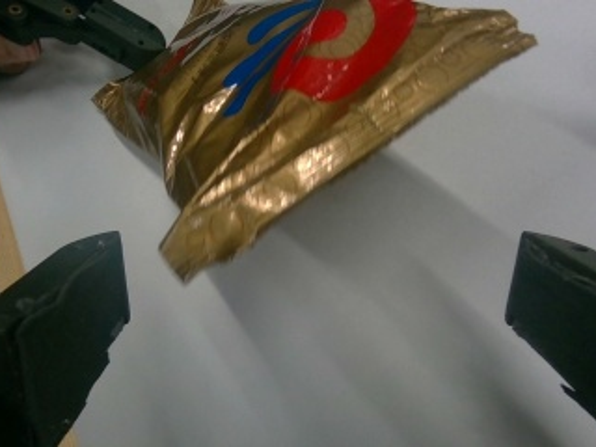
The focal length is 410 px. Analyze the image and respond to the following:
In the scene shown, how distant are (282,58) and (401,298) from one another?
84 millimetres

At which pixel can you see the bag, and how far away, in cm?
(297, 103), 9.5 cm

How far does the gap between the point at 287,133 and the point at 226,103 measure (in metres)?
0.034

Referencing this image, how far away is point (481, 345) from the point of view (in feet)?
0.407

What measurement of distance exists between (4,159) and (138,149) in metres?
0.097

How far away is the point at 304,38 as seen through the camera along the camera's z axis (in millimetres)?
107

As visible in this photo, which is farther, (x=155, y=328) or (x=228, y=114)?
(x=155, y=328)

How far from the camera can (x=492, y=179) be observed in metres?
0.145

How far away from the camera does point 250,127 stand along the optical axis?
0.327 ft

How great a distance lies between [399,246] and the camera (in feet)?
0.472

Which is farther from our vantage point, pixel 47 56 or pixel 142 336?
pixel 47 56

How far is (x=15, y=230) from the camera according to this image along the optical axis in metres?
0.203

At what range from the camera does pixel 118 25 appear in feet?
0.652

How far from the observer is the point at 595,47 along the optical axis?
157 millimetres

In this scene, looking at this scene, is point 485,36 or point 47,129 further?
point 47,129

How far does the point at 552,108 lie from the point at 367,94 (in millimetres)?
98

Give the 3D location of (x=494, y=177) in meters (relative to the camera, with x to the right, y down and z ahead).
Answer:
(0.069, -0.016, 0.146)

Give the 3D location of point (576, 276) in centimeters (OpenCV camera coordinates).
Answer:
(5.1, 1.0, 7.6)
